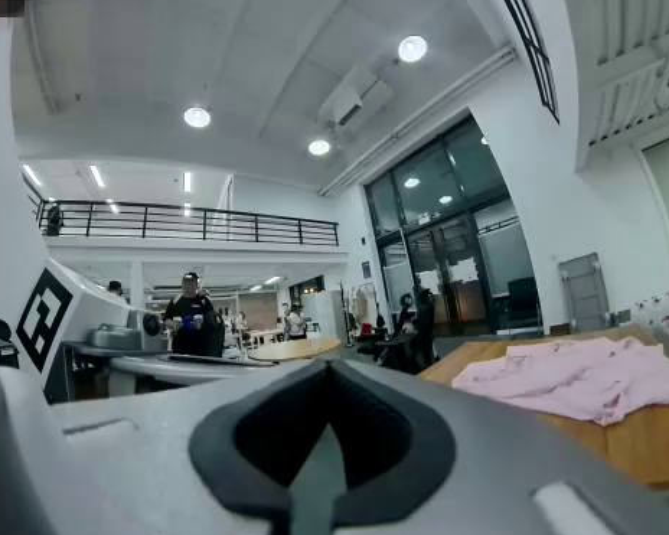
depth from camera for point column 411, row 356 It's about 1905 millimeters away.
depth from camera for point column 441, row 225 It's about 4529 millimeters away.
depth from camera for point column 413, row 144 It's about 4539 millimeters away.
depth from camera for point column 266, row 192 It's about 5738 millimeters away.
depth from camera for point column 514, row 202 It's about 3060 millimeters away.
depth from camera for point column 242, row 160 It's about 5200 millimeters away.
